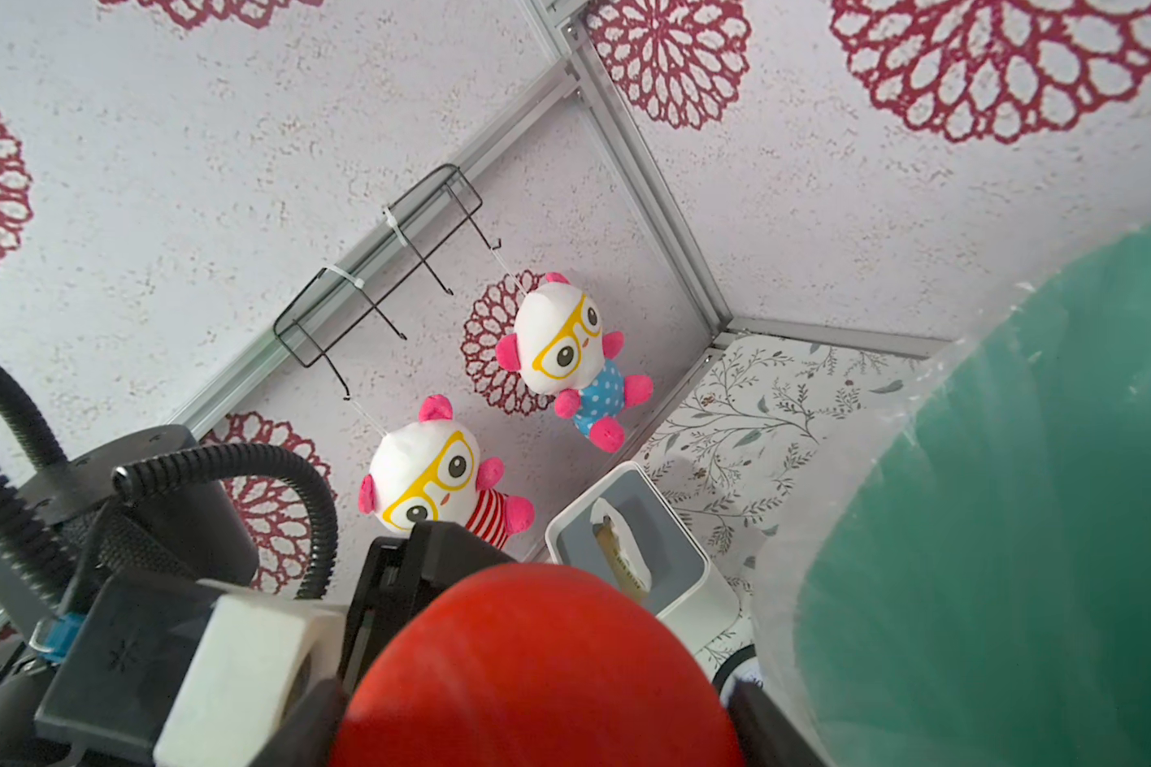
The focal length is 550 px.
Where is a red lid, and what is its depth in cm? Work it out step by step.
Position in the image: (532, 738)
Edge pixels: (339, 733), (734, 733)
Span in the image = 734 - 339 = 395 px
Real span ≈ 5.7 cm
Distance from the camera = focal length × real span / span in the image = 550 × 5.7 / 395 = 7.9 cm
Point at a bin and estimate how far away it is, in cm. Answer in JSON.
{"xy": [1115, 561], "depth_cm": 20.5}
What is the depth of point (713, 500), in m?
0.558
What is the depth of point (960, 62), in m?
0.375
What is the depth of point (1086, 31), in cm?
31.9
